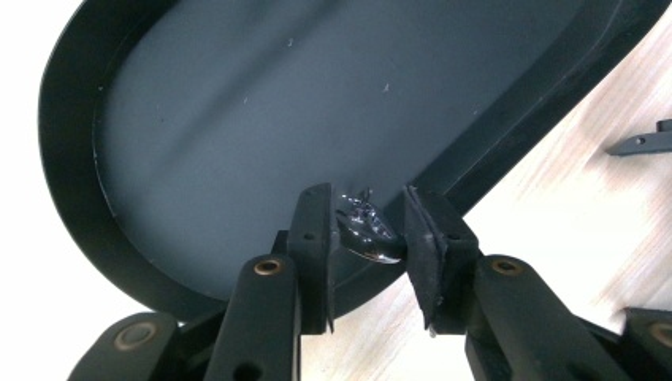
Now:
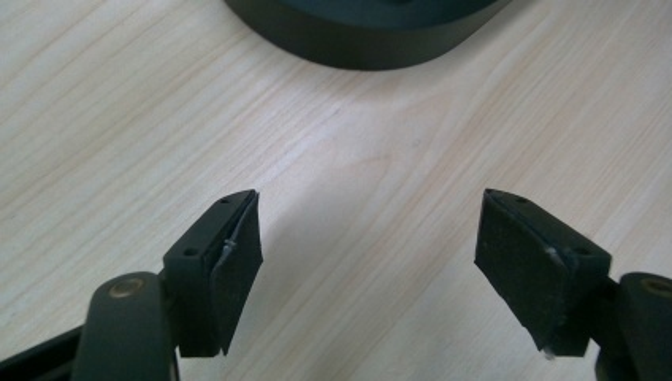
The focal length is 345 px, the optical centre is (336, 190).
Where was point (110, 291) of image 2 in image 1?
on the gripper
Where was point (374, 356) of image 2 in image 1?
out of view
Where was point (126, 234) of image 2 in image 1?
out of view
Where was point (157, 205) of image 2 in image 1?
out of view
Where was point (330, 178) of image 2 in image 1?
out of view
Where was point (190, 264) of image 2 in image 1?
on the gripper
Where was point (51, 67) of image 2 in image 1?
out of view
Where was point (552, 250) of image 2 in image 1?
on the gripper
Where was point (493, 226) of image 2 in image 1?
on the gripper
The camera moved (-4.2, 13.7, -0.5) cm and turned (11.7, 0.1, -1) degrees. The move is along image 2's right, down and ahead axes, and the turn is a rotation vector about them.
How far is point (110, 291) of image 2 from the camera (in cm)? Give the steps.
Match in image 1: it moves with the camera, so can't triangulate
Depth ≈ 6.4 cm
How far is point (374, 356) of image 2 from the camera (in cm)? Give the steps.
Match in image 1: out of view, so can't triangulate
Depth ≈ 13.3 cm
